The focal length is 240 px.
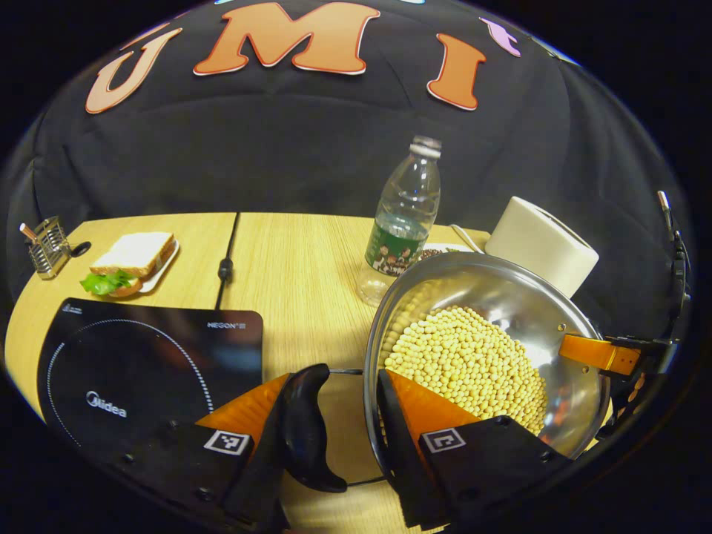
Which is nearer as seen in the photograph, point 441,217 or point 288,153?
point 288,153

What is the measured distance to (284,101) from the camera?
0.342 m

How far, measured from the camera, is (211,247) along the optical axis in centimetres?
31.6

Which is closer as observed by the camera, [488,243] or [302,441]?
[302,441]

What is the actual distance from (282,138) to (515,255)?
51.8 cm

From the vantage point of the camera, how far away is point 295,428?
0.273 feet

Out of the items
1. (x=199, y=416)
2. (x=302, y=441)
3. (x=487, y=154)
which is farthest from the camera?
(x=487, y=154)

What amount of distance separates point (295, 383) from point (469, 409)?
133 mm

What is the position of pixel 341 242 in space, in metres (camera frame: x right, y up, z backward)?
(-0.024, 0.046, -0.396)

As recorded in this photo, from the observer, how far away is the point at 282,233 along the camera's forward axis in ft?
1.256

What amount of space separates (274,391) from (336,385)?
10.1cm

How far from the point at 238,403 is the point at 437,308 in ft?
0.585

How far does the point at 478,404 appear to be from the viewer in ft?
0.454

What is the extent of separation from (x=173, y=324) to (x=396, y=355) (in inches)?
7.37

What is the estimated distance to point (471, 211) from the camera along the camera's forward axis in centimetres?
64.7

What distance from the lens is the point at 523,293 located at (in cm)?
20.0

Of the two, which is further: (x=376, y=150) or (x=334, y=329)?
(x=376, y=150)

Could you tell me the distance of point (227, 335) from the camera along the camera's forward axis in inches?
6.52

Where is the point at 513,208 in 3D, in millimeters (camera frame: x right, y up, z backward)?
(315, 131, -381)

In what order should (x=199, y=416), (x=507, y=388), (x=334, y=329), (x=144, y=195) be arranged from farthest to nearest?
(x=144, y=195) → (x=334, y=329) → (x=507, y=388) → (x=199, y=416)

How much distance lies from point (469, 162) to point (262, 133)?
52.0cm

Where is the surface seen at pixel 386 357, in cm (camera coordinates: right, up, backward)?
(2.4, -7.4, -16.0)

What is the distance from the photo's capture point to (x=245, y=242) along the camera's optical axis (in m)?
0.341
